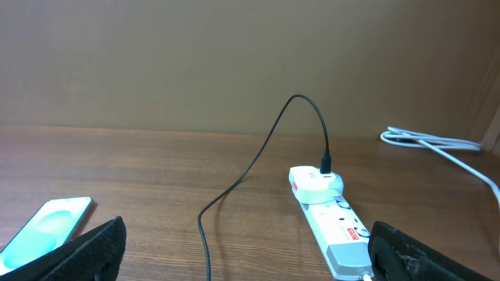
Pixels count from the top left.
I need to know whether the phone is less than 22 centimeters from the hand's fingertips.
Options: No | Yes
No
